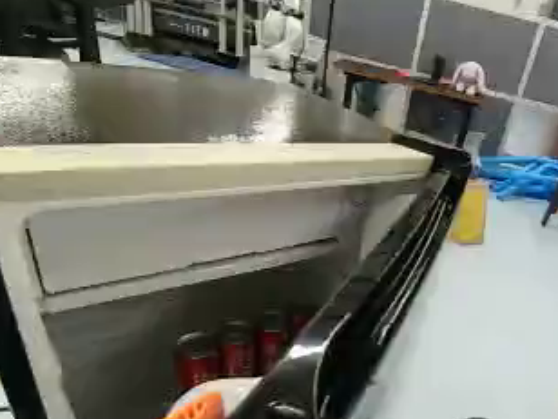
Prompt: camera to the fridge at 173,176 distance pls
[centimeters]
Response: Looks like 38 cm.

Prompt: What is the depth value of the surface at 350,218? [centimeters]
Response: The camera is 61 cm from the surface at 350,218.

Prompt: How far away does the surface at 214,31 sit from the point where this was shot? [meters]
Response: 5.48 m from the camera.

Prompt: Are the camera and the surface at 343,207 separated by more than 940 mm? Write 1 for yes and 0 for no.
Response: 0

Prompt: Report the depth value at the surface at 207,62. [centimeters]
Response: Around 557 cm.

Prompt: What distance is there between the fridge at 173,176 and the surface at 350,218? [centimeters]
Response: Best guess: 29 cm.

